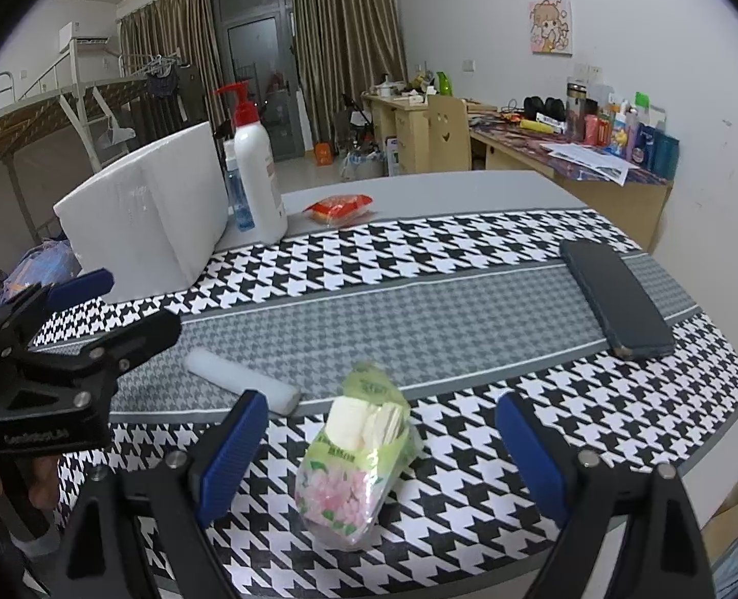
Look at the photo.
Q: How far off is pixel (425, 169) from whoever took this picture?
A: Approx. 174.7 cm
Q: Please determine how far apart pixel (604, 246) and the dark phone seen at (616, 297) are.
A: Approx. 9.7 cm
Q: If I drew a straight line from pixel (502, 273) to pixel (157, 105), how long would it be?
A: Approx. 424.1 cm
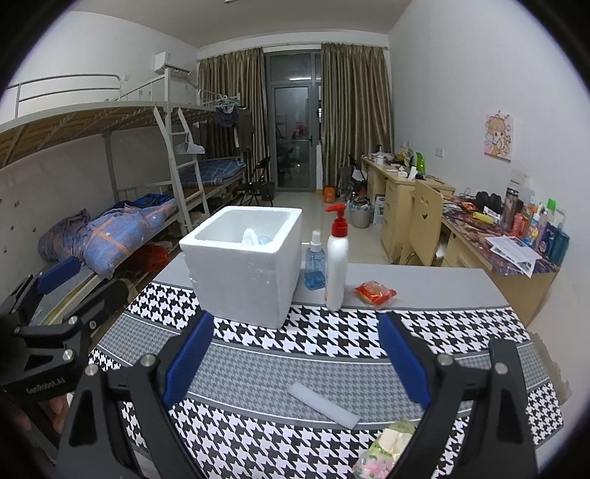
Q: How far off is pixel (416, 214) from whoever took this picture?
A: Approx. 119.8 cm
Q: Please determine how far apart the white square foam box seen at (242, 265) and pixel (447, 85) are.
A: Approx. 234.1 cm
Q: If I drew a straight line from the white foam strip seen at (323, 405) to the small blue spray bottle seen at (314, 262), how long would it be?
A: Approx. 27.7 cm
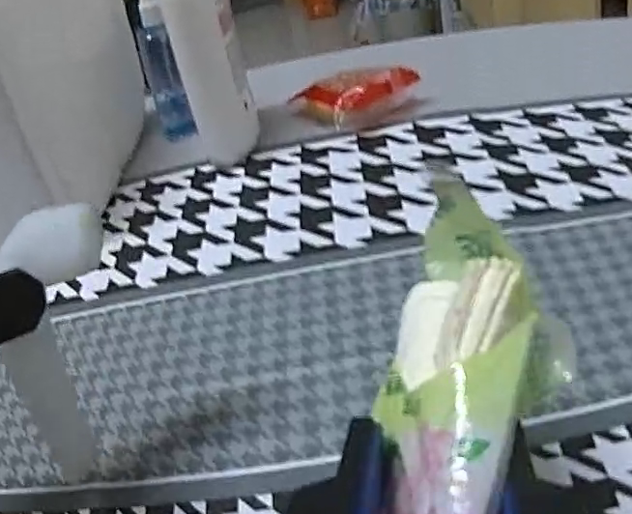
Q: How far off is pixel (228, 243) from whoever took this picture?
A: Approx. 31.0 cm
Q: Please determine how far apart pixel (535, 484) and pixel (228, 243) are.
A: Approx. 24.1 cm
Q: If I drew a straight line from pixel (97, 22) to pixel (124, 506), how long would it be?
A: Approx. 31.4 cm
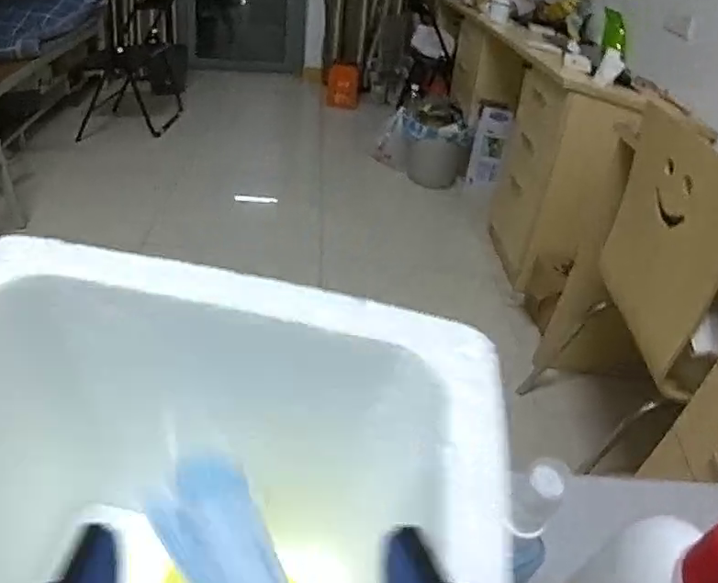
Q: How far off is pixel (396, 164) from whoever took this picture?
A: Approx. 244.7 cm
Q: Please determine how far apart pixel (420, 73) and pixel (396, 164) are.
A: Approx. 67.4 cm
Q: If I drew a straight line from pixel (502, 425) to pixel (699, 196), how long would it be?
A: Approx. 91.7 cm
